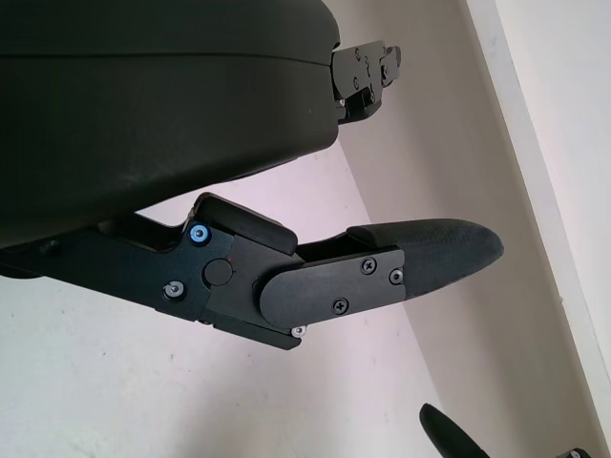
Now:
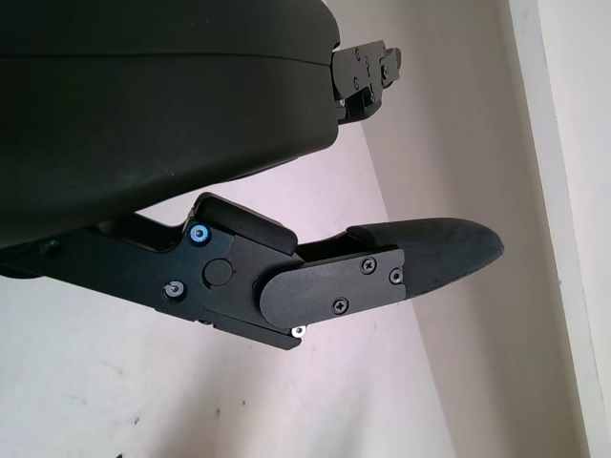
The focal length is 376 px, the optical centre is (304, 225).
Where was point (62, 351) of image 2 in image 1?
[18, 438]
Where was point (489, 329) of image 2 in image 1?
[494, 345]
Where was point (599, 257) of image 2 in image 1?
[593, 262]
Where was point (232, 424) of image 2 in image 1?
out of view
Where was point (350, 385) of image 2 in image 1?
[351, 423]
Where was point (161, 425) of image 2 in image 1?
out of view
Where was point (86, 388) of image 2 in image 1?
out of view
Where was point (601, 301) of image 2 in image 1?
[603, 306]
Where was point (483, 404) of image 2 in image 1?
[499, 423]
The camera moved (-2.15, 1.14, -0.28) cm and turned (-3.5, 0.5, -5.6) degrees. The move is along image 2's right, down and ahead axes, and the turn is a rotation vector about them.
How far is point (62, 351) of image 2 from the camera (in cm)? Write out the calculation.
Same point in image 1: (18, 438)
Lens distortion: small
With the camera's turn undone = (18, 438) rotated by (3.5, -0.5, 5.6) degrees = (3, 382)
Parallax in x = 3 - 62 = -59 px
Pixels from centre = 3 - 304 = -301 px
Depth = (focal length · move right - pixels from centre · move ahead) / parallax = (376 · (-2.15) - (-301) · (-0.28)) / (-59) = (-808.4 - 84.28) / (-59) = -892.68 / (-59) = 15.1 cm
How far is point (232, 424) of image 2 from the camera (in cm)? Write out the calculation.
Same point in image 1: out of view, so can't triangulate
Estimated depth ≈ 22.9 cm
